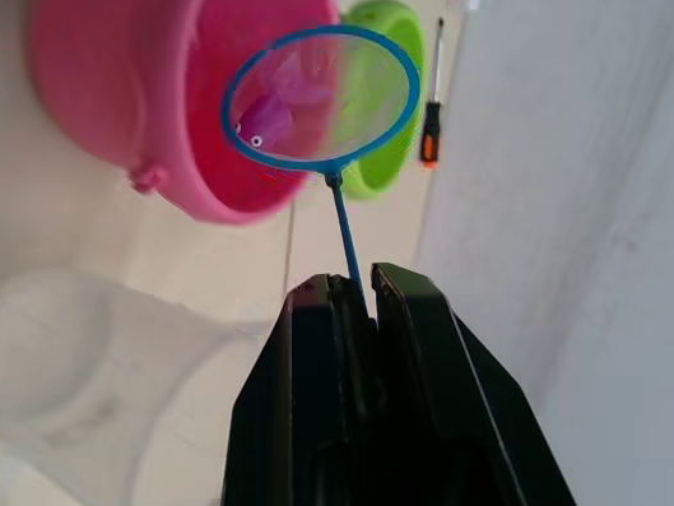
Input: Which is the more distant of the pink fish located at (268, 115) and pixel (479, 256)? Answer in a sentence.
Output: Between the pink fish located at (268, 115) and pixel (479, 256), the object deeper in the scene is pixel (479, 256).
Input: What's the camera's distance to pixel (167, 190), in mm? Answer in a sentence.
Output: The z-distance from the camera to pixel (167, 190) is 168 mm.
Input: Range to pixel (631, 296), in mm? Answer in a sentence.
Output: The picture puts pixel (631, 296) at a depth of 643 mm.
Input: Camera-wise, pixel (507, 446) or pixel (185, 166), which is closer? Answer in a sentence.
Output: The nearer to the camera, of pixel (507, 446) and pixel (185, 166), is pixel (507, 446).
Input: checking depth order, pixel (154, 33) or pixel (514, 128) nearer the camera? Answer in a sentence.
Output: Weighing pixel (154, 33) against pixel (514, 128) for camera distance, the nearer is pixel (154, 33).
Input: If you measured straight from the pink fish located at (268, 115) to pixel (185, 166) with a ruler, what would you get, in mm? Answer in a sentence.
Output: The actual distance between the pink fish located at (268, 115) and pixel (185, 166) is close to 36 mm.
